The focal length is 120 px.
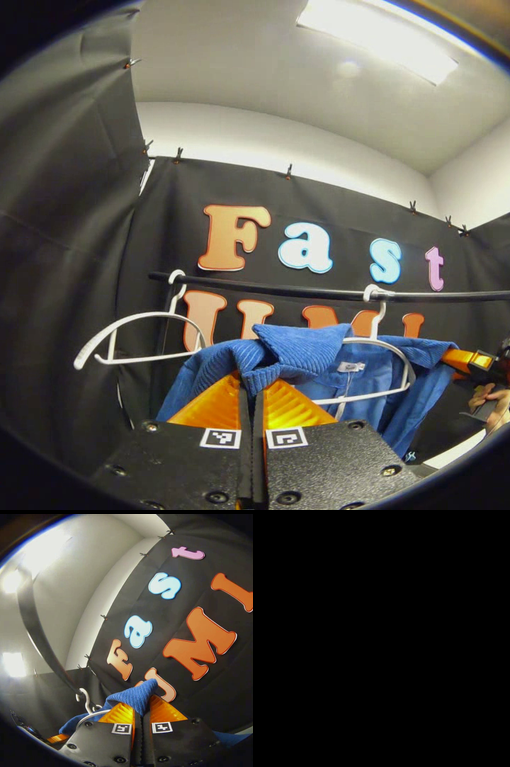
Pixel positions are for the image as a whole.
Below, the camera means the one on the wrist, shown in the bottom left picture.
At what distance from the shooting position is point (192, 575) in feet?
1.67

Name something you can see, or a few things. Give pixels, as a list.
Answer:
- white hanger hook [87, 700]
- black rail [37, 626]

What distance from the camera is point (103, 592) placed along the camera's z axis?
1917 mm

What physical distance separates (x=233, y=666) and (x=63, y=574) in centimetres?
252.0

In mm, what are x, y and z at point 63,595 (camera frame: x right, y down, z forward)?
(-1246, -965, 1772)

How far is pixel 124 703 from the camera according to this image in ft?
0.34

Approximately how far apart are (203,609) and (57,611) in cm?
235.1

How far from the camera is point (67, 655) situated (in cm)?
253.6

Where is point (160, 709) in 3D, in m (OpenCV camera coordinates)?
(0.031, 0.078, 0.088)

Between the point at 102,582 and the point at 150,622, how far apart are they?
1.87 m

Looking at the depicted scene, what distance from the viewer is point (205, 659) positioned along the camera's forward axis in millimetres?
474

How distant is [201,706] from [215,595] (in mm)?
761

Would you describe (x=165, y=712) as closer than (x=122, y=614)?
Yes

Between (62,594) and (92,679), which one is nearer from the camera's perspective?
(92,679)

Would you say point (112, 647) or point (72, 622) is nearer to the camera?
point (112, 647)

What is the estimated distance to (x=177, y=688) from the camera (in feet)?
1.88

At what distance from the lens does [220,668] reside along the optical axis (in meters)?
0.41

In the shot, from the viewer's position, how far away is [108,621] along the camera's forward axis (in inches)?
42.66
